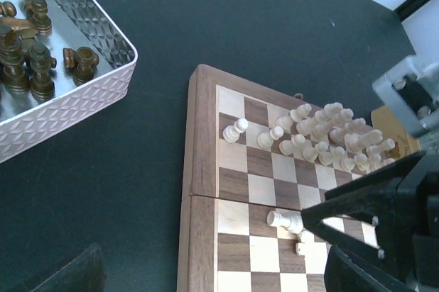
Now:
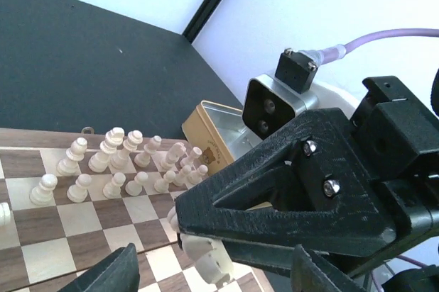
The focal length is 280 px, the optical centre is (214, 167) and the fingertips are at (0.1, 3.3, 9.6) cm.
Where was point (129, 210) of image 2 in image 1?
[318, 175]
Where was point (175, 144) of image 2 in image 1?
[373, 131]
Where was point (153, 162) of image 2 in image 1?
[343, 141]
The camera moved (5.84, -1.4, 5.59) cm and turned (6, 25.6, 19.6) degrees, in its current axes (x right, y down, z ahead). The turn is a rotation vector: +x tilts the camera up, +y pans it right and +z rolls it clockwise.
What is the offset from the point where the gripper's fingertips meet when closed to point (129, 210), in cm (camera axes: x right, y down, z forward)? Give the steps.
Same point in image 1: (318, 175)
Lens distortion: small
Corrected for the turn = (318, 175) rotated by (-6, -25.6, -19.6) degrees = (193, 190)
Shift in x = 193 − 129 = 64 px
Pixels from centre = 193 − 214 = -21 px
Depth = (focal length × move right − pixels from centre × move ahead) / shift = (280 × 5.84 − (-21) × 5.59) / 64 = (1635.2 − (-117.39)) / 64 = 1752.59 / 64 = 27.4 cm
Right of the camera = (x − centre x) × depth / focal length = (129 − 214) × 27.4 / 280 = -8.3 cm
Down from the camera = (y − centre y) × depth / focal length = (210 − 167) × 27.4 / 280 = 4.2 cm
From the fingertips = (right, down, depth) − fingertips = (-8.3, 4.2, 27.4) − (0.1, 3.3, 9.6) = (-8.4, 0.9, 17.8) cm
Between the fingers? no
